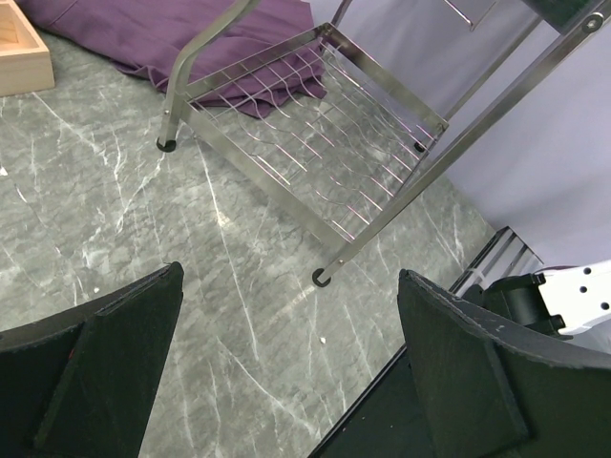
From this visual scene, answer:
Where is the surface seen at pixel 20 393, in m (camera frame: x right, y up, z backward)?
(-0.051, -0.029, -0.067)

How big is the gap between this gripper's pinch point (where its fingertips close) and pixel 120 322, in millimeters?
66

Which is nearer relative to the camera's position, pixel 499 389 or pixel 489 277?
pixel 499 389

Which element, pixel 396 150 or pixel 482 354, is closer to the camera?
pixel 482 354

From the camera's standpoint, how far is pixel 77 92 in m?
0.460

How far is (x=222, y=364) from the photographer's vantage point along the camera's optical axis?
374 mm

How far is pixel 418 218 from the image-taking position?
1.991 feet

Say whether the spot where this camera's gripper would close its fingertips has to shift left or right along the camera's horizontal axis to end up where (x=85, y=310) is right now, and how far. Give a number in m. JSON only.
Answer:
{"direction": "left", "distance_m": 0.051}

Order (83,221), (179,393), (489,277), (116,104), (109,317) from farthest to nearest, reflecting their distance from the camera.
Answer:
(489,277) > (116,104) > (83,221) > (179,393) > (109,317)

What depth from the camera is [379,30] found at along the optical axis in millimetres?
692

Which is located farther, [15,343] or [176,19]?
[176,19]

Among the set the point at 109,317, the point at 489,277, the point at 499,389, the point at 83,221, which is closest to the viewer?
the point at 499,389

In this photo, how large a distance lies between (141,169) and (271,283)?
0.677 feet

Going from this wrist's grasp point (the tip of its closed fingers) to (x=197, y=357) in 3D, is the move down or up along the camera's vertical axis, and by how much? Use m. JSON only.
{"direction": "down", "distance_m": 0.106}

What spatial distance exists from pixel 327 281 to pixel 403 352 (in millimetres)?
130

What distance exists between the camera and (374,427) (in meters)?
0.404

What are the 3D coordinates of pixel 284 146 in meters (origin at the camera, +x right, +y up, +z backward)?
(-0.030, 0.127, -0.560)

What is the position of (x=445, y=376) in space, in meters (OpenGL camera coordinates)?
(0.037, -0.038, -0.097)

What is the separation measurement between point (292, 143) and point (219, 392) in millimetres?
365

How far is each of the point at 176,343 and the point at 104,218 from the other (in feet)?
0.509

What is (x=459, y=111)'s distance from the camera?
640 mm

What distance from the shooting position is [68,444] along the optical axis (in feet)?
0.265

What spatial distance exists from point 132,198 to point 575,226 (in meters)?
0.687

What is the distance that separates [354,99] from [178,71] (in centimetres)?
40.1

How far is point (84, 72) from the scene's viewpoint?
47.8 centimetres

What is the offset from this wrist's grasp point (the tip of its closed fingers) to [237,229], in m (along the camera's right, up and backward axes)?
(-0.076, 0.020, -0.308)

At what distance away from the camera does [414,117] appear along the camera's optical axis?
26.20 inches
